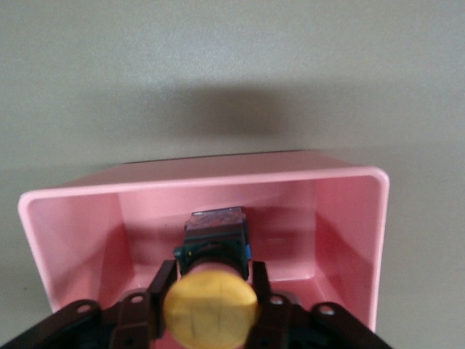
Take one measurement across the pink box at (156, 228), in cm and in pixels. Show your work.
True span ≈ 14.7 cm
Endpoints: (21, 221), (382, 242)
Span in pixels = √((382 − 21)² + (242 − 221)²) = 362 px
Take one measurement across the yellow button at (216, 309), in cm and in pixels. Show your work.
True span ≈ 3.8 cm
Endpoints: (163, 309), (256, 309)
Span in pixels = 256 − 163 = 93 px
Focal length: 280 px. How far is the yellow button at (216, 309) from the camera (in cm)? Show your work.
Depth = focal length × true span / span in pixels = 280 × 3.8 / 93 = 11.4 cm
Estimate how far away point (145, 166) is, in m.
0.162
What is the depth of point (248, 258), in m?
0.160
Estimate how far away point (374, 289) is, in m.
0.127
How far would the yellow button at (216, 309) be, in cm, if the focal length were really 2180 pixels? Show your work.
Depth = focal length × true span / span in pixels = 2180 × 3.8 / 93 = 89.1 cm
